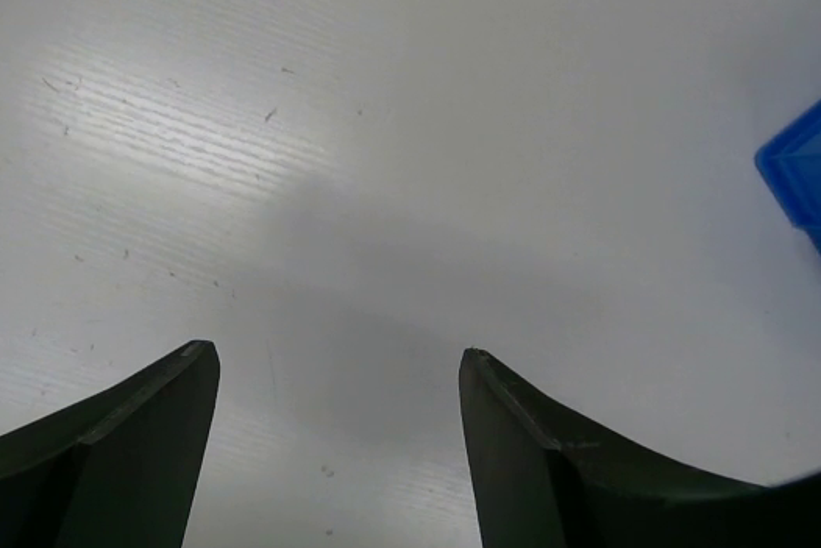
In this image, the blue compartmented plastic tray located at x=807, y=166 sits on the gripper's right.
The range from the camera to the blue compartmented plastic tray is 13 inches.
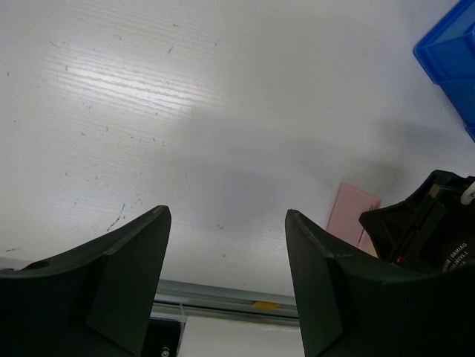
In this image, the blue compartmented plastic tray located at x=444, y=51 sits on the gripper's right.
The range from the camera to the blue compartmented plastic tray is 13 inches.
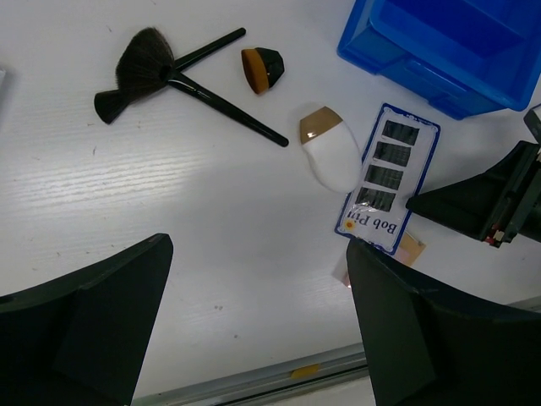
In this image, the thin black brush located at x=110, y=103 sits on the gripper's left.
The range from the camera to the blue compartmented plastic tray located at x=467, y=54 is 16 inches.
